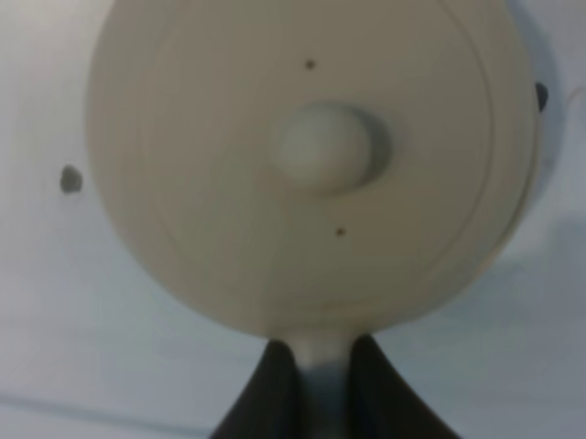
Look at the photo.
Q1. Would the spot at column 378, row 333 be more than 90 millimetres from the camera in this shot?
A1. yes

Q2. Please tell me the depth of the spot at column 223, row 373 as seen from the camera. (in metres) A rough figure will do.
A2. 0.18 metres

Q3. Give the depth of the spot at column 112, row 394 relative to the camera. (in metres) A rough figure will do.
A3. 0.18 metres

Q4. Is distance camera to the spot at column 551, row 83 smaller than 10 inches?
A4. yes

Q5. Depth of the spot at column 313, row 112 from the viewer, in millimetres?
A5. 143 millimetres

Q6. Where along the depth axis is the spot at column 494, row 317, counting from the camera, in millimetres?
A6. 165 millimetres

